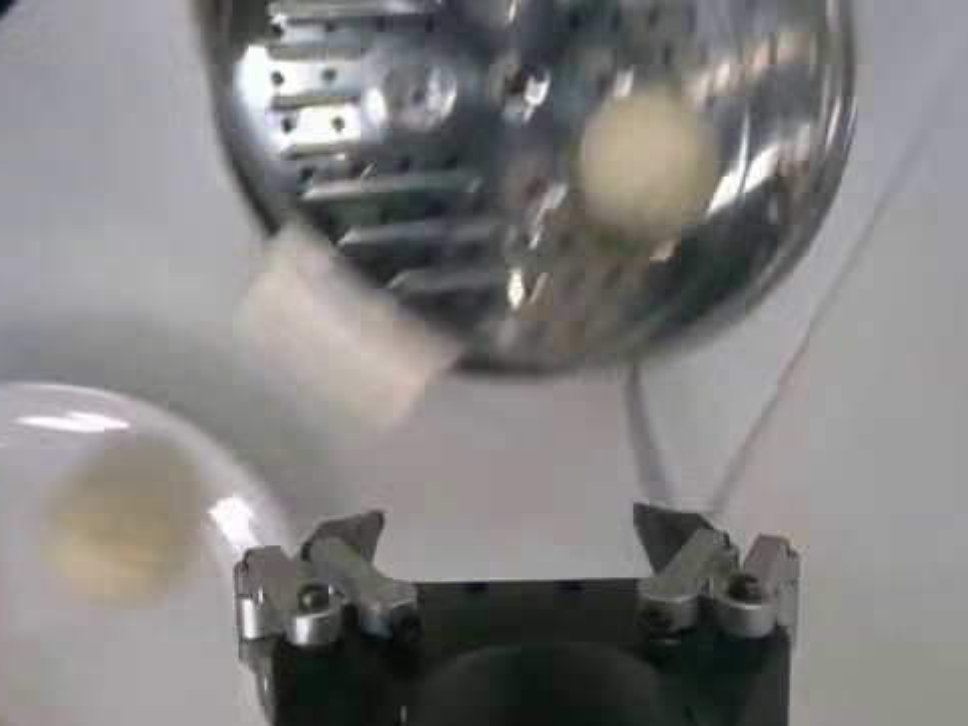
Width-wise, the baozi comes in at 7 centimeters.
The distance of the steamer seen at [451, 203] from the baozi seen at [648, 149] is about 10 centimeters.
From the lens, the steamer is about 32 centimeters away.
